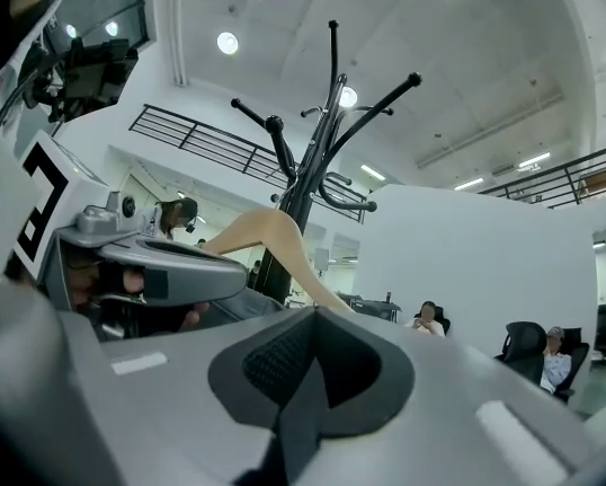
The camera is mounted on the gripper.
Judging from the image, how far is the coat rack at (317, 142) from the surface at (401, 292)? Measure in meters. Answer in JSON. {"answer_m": 2.64}
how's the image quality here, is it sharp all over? no, it's a bit soft and the nearest parts around the edges are blurry.
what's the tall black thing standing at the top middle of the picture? a coat rack
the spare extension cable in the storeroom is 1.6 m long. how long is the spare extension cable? the spare extension cable is 1.6 m long.
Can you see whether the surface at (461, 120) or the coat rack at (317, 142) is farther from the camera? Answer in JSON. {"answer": "surface at (461, 120)"}
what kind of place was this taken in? a big indoor office or workshop space with white walls
